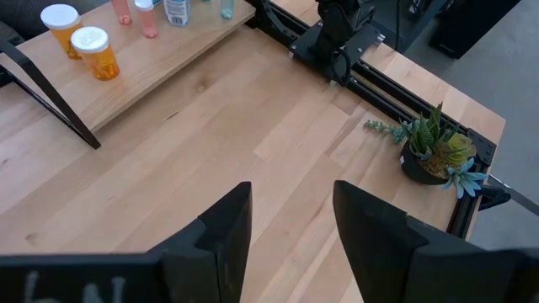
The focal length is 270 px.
1. In this camera frame, is the white cap located at (61, 17) above or below where the gripper is pointing, i.e. should it move up or down?
up
2. gripper to the white cap located at (61, 17): go left or go right?
left
3. Say whether the arm needs to shift left or right to align with the black frame bar located at (66, 114).
left
4. Does the TCP fall short of the black frame bar located at (66, 114) after 320 mm along its heading? (yes/no)
no
5. What's the approach distance from the fingertips to the white cap located at (61, 17)?
311 mm
